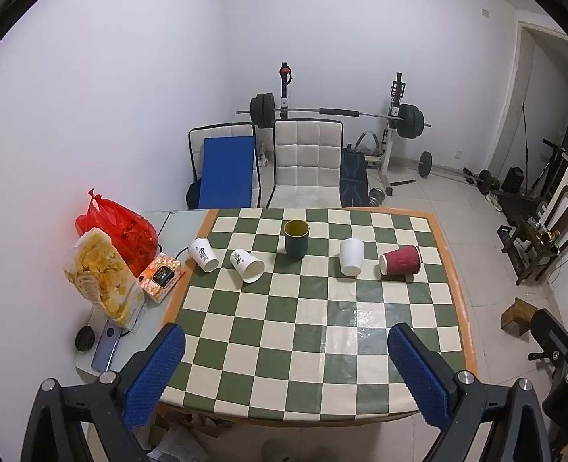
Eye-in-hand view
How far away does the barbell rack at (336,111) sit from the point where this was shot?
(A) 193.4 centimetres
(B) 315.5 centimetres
(A) 193.4 centimetres
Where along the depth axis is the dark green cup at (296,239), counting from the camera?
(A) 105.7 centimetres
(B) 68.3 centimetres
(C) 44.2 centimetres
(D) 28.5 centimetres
(B) 68.3 centimetres
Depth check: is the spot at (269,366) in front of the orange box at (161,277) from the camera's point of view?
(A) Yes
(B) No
(A) Yes
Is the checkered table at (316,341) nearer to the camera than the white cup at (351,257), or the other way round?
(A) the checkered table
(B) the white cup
(A) the checkered table
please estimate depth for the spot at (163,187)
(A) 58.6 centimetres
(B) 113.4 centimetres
(B) 113.4 centimetres
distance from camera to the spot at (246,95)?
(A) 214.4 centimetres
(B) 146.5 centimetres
(A) 214.4 centimetres
